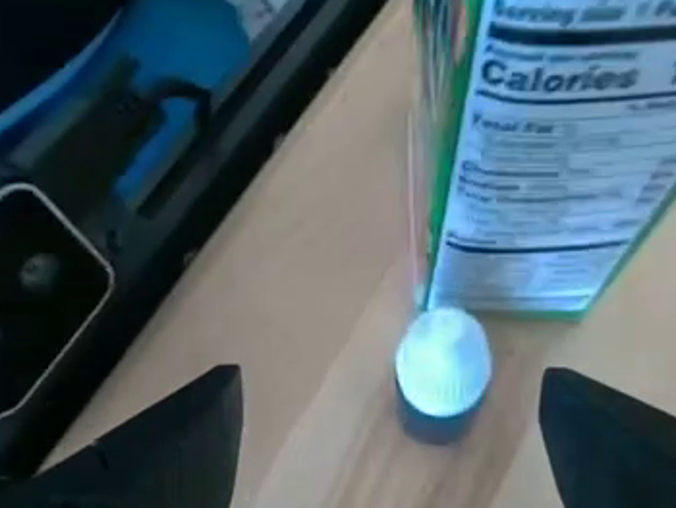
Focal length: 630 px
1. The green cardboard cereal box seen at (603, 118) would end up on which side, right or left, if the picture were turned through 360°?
Right
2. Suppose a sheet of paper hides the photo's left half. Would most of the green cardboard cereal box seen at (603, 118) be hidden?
No
